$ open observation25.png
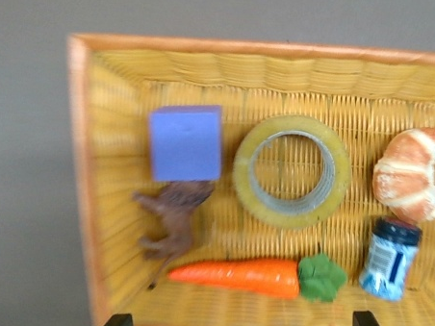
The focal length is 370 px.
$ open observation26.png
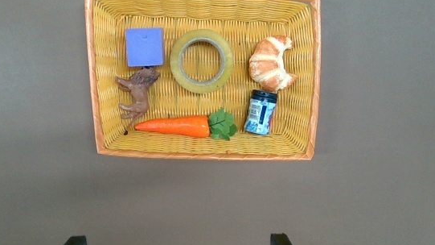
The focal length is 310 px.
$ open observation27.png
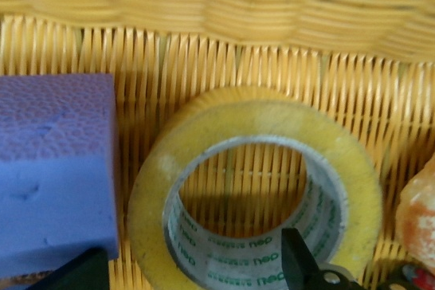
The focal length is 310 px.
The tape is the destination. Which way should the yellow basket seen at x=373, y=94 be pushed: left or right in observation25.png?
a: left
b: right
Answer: a
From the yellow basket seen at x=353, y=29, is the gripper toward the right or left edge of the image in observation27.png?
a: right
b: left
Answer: b
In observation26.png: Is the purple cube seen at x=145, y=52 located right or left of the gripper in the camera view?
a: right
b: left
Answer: b
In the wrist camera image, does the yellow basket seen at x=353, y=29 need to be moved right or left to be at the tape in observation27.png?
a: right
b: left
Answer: b
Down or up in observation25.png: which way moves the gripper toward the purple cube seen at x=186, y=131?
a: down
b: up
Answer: b
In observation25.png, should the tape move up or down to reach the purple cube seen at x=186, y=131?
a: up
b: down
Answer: a
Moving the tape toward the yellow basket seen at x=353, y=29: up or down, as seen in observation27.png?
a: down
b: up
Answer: b
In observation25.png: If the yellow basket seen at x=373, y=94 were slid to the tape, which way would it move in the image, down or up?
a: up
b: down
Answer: b
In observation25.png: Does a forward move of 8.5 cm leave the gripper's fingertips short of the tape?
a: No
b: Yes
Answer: b
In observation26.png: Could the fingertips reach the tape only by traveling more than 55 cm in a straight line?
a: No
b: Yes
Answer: a
